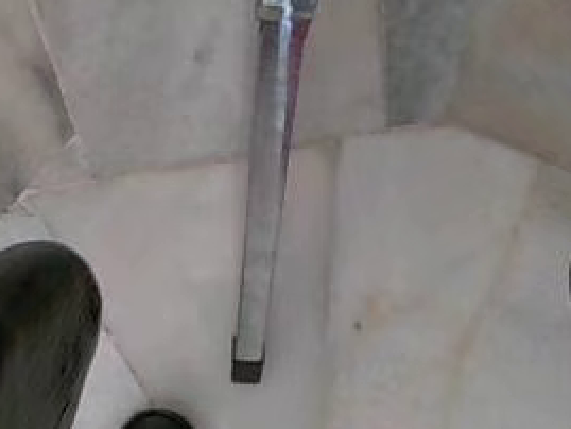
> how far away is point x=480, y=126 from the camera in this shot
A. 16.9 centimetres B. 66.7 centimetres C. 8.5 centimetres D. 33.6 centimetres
B
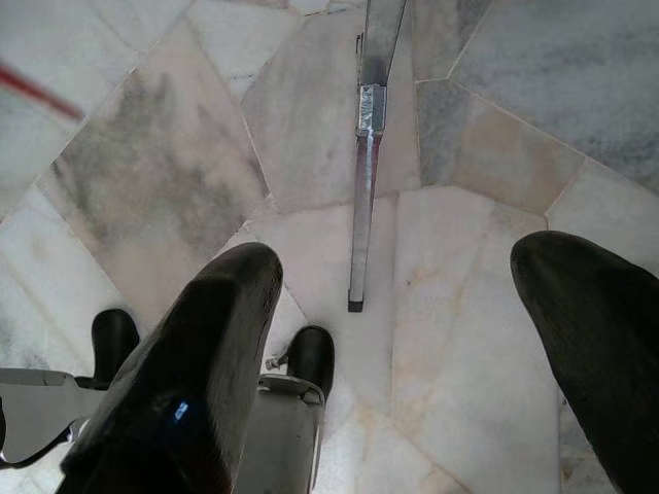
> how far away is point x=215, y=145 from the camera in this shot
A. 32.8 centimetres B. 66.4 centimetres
B
